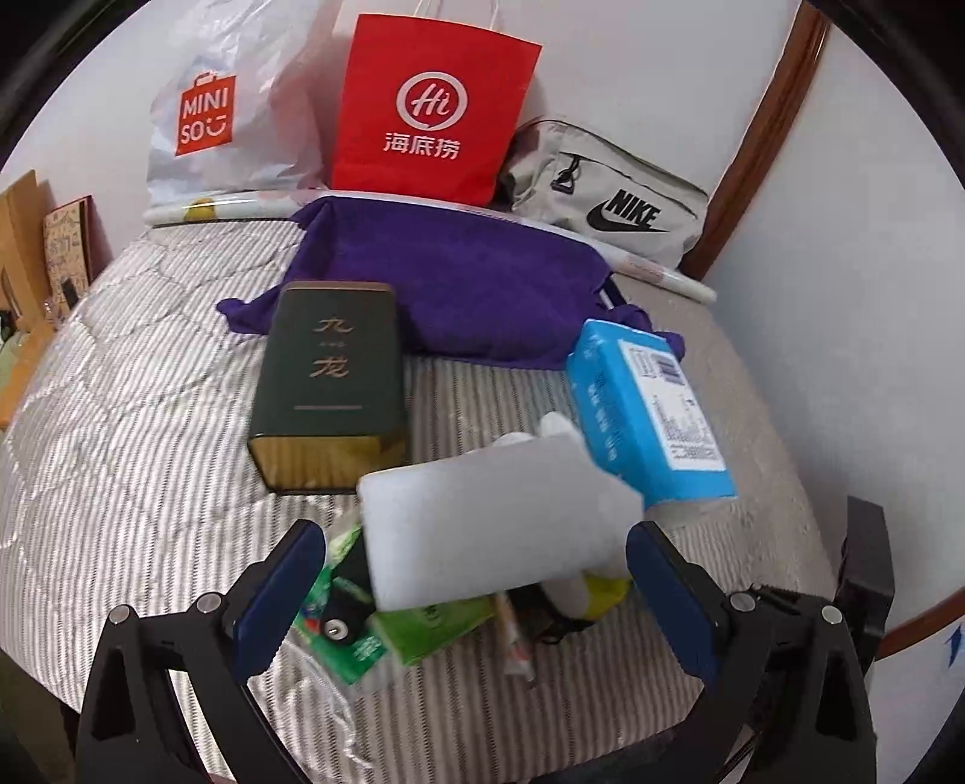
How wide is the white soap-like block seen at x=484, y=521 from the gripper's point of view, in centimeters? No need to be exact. ~5 centimeters
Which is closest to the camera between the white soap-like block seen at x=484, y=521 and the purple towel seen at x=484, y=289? the white soap-like block
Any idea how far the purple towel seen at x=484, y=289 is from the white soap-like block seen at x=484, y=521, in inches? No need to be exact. ~11 inches
